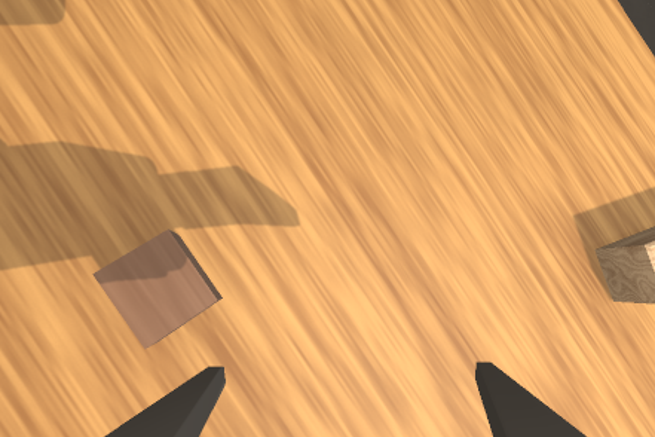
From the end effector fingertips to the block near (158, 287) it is 9.3 cm.
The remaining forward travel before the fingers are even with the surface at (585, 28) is 19.4 cm.
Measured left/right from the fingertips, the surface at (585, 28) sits 14.2 cm right.
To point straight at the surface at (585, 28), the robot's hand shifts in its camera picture up.
